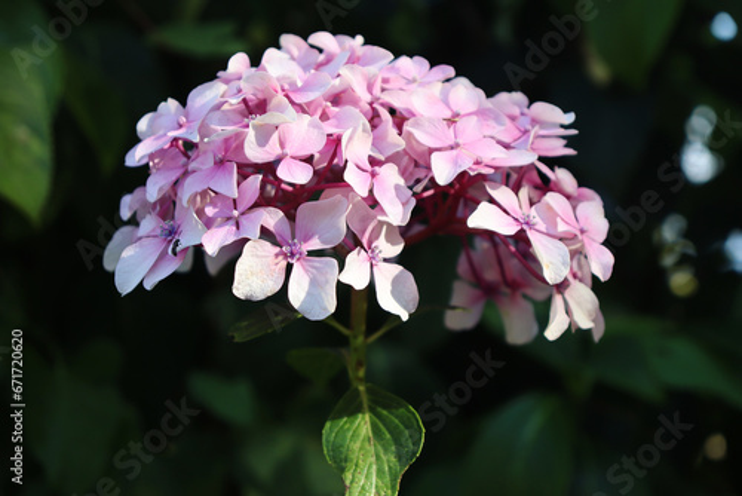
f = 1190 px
Operator: Which of these two is further from the camera: the green leaf at x=201, y=39, the green stem?
Robot: the green leaf
Operator: please estimate depth for the spot at pixel x=477, y=337
Robot: 69cm
Operator: Tell me how far into the scene the spot at pixel x=490, y=376 sits, measured from the camera.
Robot: 70cm
